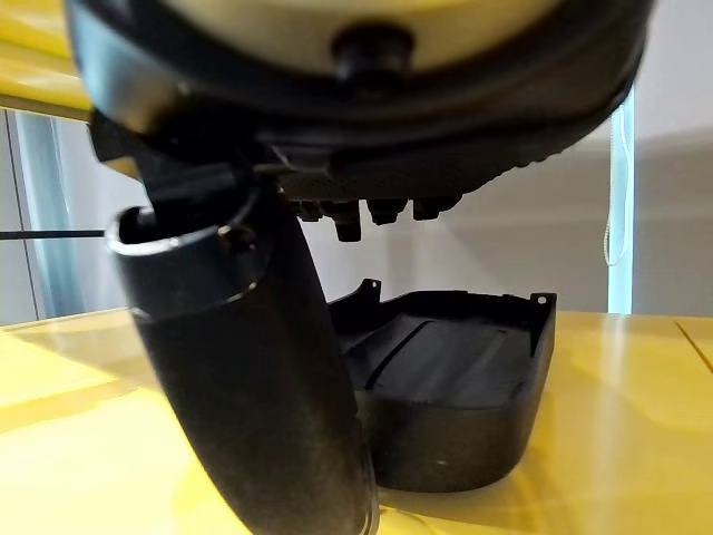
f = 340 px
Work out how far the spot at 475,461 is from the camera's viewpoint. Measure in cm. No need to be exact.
I'd estimate 12 cm.

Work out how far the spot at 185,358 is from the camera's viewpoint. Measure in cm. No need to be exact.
I'd estimate 6 cm.

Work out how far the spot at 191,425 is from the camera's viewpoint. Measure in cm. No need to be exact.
I'd estimate 7 cm.

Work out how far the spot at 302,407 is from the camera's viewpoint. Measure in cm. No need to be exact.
I'd estimate 6 cm.

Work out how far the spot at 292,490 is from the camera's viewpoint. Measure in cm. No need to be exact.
I'd estimate 7 cm.

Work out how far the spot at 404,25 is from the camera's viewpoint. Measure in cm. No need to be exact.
I'd estimate 5 cm.

